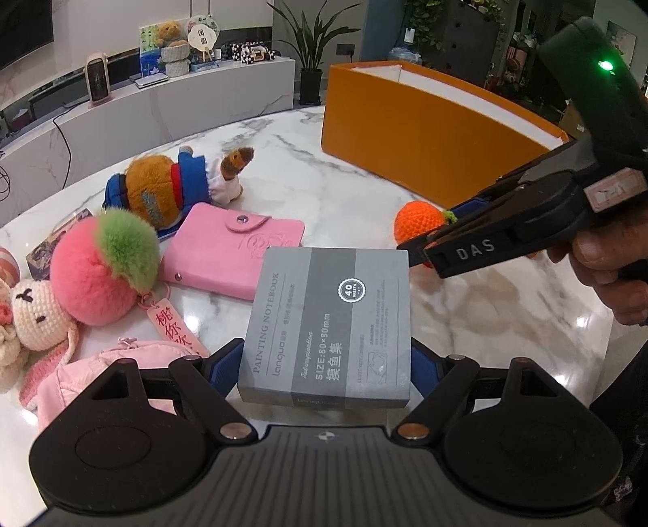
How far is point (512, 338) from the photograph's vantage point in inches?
8.30

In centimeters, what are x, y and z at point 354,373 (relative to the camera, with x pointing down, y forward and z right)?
(4.4, 12.6, 1.2)

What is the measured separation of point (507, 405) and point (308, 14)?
6.538 ft

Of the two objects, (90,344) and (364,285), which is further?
(90,344)

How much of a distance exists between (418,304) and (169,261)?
0.637 feet

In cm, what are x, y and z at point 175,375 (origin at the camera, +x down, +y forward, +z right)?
(3.3, 8.4, -4.8)

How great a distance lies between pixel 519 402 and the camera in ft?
0.202

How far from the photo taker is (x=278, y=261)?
162 millimetres

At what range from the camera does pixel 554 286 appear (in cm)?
25.6

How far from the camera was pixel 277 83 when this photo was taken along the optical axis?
137.7 cm

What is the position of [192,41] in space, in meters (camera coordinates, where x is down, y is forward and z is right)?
(-1.102, 1.026, -0.638)

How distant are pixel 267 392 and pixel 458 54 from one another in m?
2.934

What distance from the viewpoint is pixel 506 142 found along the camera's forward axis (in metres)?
0.229

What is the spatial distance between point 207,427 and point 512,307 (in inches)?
10.24

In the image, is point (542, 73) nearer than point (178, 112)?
No

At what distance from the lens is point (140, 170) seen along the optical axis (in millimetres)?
217

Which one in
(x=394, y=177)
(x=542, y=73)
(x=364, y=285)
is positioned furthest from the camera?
(x=542, y=73)

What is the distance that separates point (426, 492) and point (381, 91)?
0.330 meters

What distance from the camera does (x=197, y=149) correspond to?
36.2 cm

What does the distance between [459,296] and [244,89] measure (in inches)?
58.98

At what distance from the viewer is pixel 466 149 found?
0.260 m

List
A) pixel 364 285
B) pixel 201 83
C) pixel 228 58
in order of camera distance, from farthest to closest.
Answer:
pixel 228 58 > pixel 201 83 > pixel 364 285
